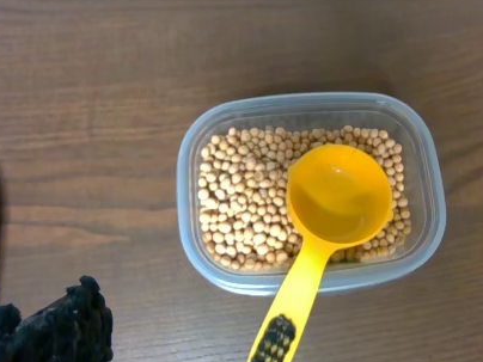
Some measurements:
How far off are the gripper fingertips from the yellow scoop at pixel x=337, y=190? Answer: 15.9 centimeters
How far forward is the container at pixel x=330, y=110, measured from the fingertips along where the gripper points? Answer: 17.7 centimeters
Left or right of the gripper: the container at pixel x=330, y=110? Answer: right
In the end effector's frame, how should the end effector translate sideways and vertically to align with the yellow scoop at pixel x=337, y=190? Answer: 3.1 centimeters right, 4.6 centimeters down
